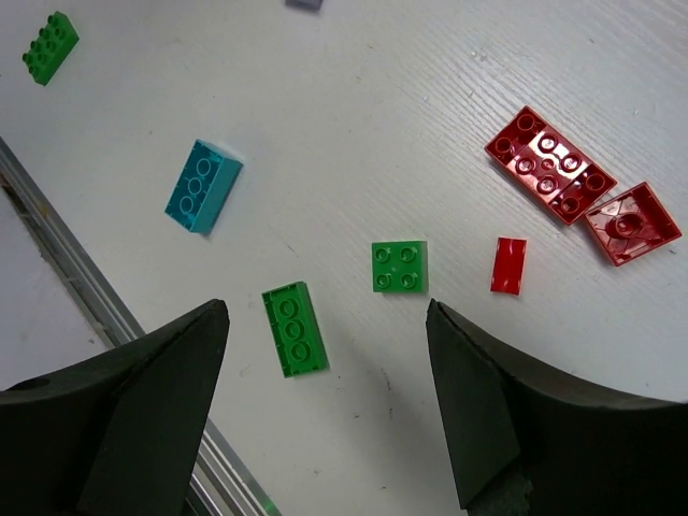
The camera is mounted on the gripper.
### What distance along the pointing axis separates the jaws from the small green lego near (400,262), in cm? No need to be exact. Digits only.
8

### distance gripper fingertips→the cyan lego near (209,176), in cm? No need to be exact. Digits only.
21

### Need the left-right offset of the small red lego near (631,225) wrt the fingertips. (Unit: cm) No need to be exact. Digits only. Use signs: + is right.
+15

